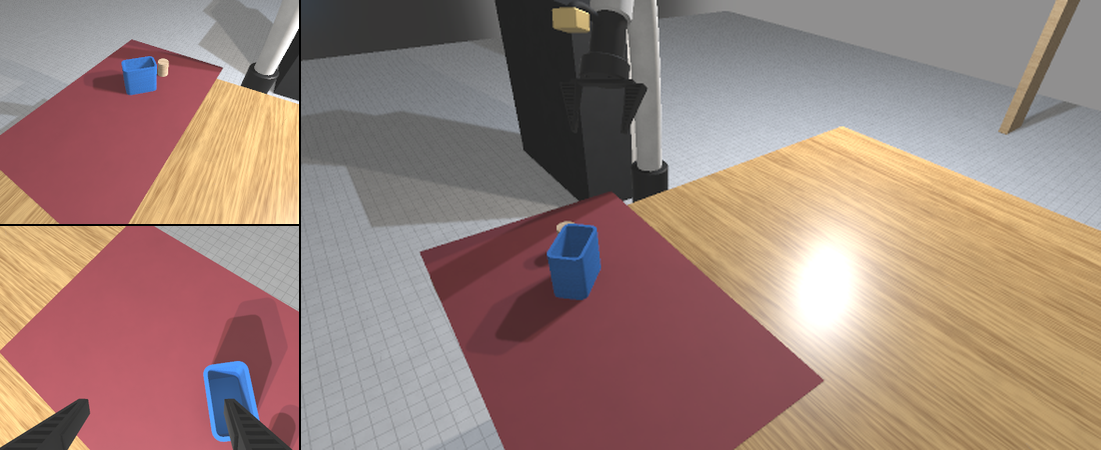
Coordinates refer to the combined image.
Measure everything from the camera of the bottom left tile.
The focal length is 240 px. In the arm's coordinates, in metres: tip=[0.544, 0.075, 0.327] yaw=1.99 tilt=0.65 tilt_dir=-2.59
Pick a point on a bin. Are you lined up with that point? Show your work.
Bin: at (226, 387)
Going straight down, the gripper lands at: (193, 418)
Error right in the picture ≈ 0.054 m
Error up in the picture ≈ 0.047 m
Picture right, in the arm's axes = (cos(yaw), sin(yaw)) = (cos(1.99), sin(1.99)) = (-0.407, 0.913)
Picture up, in the arm's axes = (-sin(yaw), cos(yaw)) = (-0.913, -0.407)
Move = error right × picture right + error up × picture up = 0.054 × (-0.407, 0.913) + 0.047 × (-0.913, -0.407) = (-0.065, 0.030) m
Target = tip + move = (0.544, 0.075) + (-0.065, 0.030) = (0.479, 0.105) m
Length of the move = √((-0.065)² + 0.030²) = 0.072 m
Lined up (within 0.02 m)? 0.072 ≥ 0.02, so no
